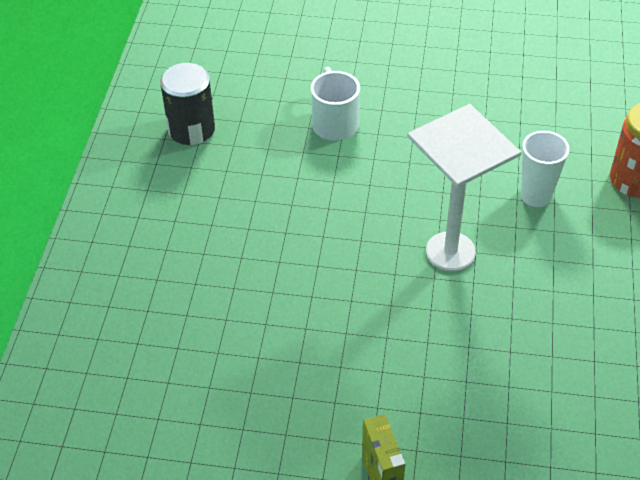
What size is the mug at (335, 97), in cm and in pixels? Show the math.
Real size ≈ 10.7 cm
Edge pixels: (335, 71), (335, 140)
Size in pixels = 140 − 71 = 69 px
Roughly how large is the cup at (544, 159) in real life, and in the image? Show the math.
Real size ≈ 10.9 cm
Edge pixels: (543, 205), (546, 131)
Size in pixels = √((546 − 543)² + (205 − 131)²) = 74 px
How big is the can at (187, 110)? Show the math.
Real size ≈ 12.5 cm
Edge pixels: (182, 63), (192, 144)
Size in pixels = √((192 − 182)² + (144 − 63)²) = 82 px
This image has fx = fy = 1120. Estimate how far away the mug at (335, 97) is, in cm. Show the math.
Depth = focal length × real size ÷ size in pixels = 1120 × 10.7 ÷ 69 = 173.7 cm
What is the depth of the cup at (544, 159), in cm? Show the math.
Depth = focal length × real size ÷ size in pixels = 1120 × 10.9 ÷ 74 = 165.0 cm
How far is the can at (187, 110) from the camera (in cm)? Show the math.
Depth = focal length × real size ÷ size in pixels = 1120 × 12.5 ÷ 82 = 170.7 cm
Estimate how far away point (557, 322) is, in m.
1.506
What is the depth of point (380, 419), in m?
1.311
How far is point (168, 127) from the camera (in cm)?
172.4
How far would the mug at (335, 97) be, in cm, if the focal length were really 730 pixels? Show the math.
Depth = focal length × real size ÷ size in pixels = 730 × 10.7 ÷ 69 = 113.2 cm
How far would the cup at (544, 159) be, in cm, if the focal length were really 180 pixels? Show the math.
Depth = focal length × real size ÷ size in pixels = 180 × 10.9 ÷ 74 = 26.5 cm
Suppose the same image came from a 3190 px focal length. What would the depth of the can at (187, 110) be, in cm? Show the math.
Depth = focal length × real size ÷ size in pixels = 3190 × 12.5 ÷ 82 = 486.3 cm
